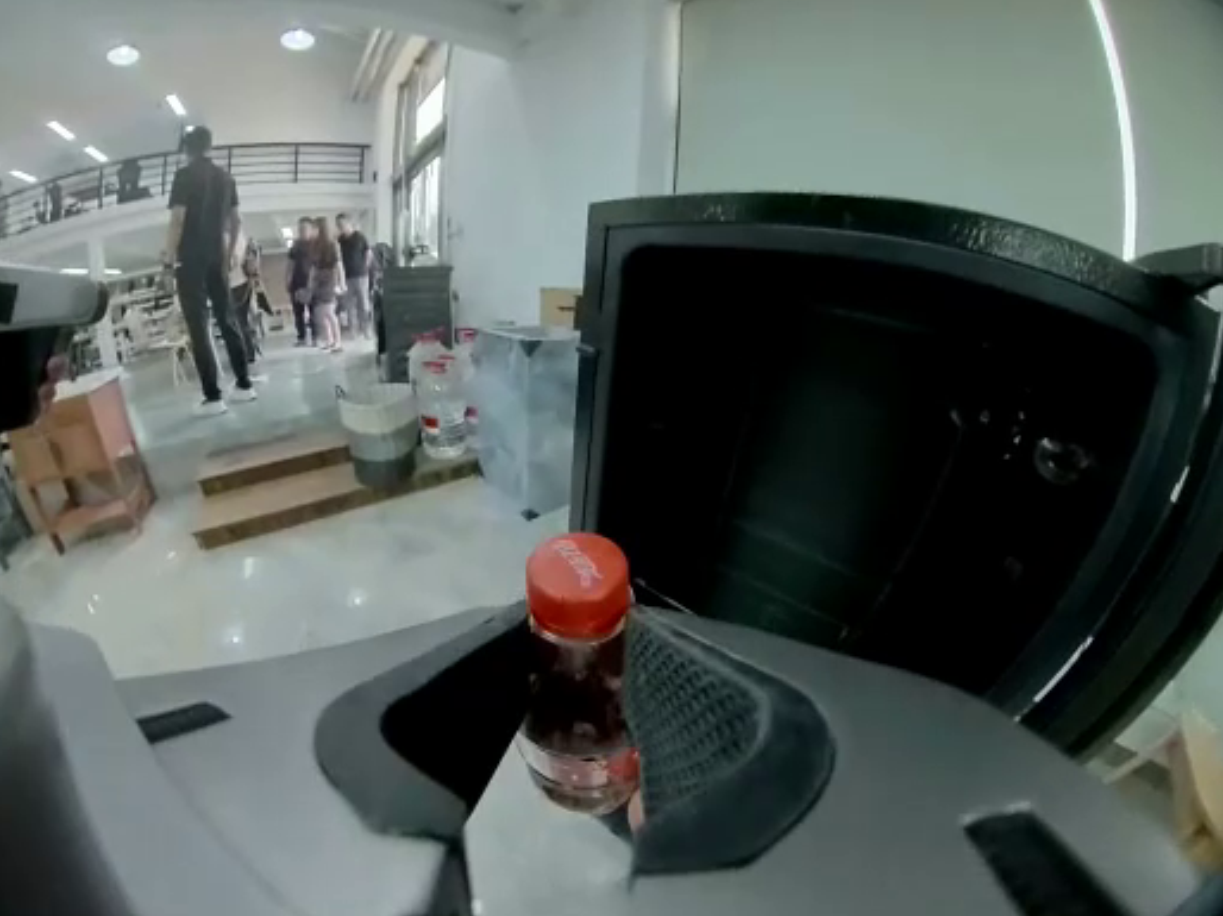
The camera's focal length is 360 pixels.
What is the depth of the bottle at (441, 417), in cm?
188.1
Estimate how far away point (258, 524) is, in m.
1.206
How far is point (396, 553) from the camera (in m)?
1.277
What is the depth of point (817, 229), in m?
0.145
